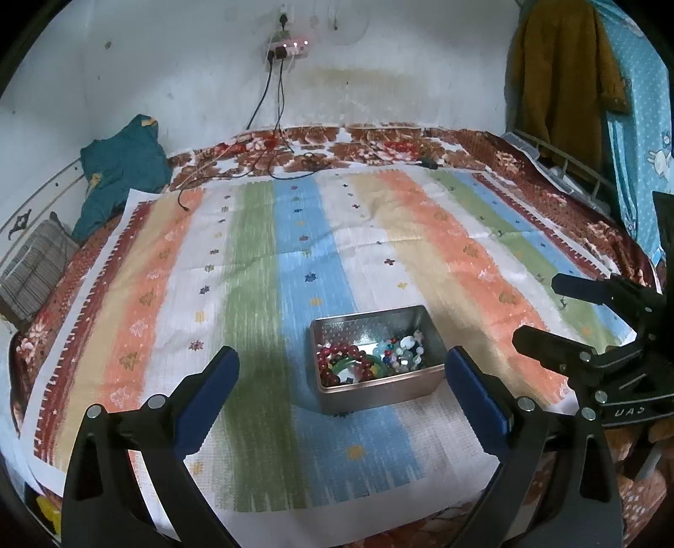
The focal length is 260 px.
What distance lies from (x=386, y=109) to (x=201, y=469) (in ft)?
4.211

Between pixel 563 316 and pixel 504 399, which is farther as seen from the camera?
pixel 563 316

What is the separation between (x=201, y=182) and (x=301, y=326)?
2.223 ft

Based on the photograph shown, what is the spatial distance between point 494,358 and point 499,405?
307 millimetres

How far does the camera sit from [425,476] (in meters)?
0.196

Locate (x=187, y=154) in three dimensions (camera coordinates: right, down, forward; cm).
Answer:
(-63.5, -50.9, 84.3)

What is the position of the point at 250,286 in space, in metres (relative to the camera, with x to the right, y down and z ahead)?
(-0.152, 0.013, 0.413)

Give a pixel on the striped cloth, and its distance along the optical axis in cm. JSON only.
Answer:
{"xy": [261, 261], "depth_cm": 46.0}

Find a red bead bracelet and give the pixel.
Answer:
(337, 358)

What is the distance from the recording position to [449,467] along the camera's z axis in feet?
0.656

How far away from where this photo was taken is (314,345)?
277 mm

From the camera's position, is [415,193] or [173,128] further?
[173,128]

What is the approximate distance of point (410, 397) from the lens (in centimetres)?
27.0

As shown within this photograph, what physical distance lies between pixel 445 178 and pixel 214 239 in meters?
0.733

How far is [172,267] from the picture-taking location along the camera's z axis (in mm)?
442

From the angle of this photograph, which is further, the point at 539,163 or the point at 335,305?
the point at 539,163

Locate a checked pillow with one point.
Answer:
(33,274)

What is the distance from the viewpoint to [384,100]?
0.936 m

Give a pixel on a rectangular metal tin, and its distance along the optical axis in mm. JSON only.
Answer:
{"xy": [379, 394], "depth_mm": 248}

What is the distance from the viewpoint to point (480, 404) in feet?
0.242

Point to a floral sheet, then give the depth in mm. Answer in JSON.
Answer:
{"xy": [379, 145], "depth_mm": 916}

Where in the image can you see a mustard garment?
(560, 76)

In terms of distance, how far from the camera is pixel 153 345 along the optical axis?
31.3cm
